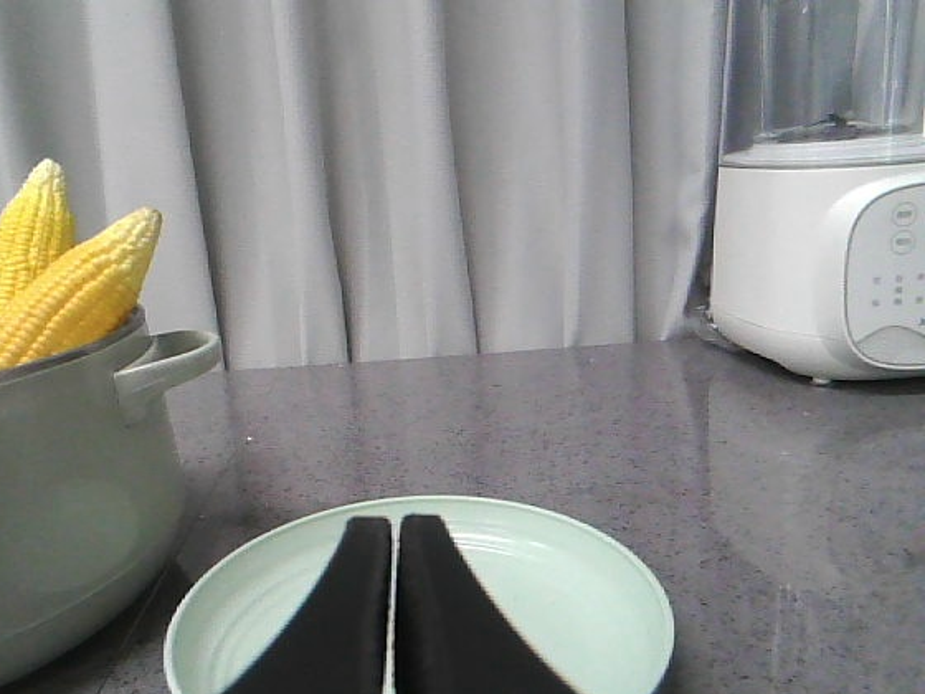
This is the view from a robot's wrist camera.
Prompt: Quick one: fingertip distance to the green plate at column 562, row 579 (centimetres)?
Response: 26.3 cm

